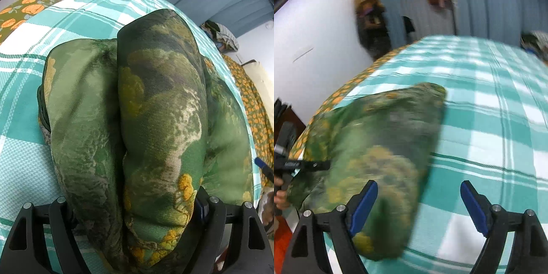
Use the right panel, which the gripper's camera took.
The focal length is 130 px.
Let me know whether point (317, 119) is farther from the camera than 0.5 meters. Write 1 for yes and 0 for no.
0
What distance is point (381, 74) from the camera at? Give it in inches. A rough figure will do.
22
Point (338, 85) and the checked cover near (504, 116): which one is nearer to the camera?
checked cover near (504, 116)
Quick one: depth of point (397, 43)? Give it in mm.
1980
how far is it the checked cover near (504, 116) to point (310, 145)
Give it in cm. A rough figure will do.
49
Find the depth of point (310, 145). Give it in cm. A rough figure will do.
24
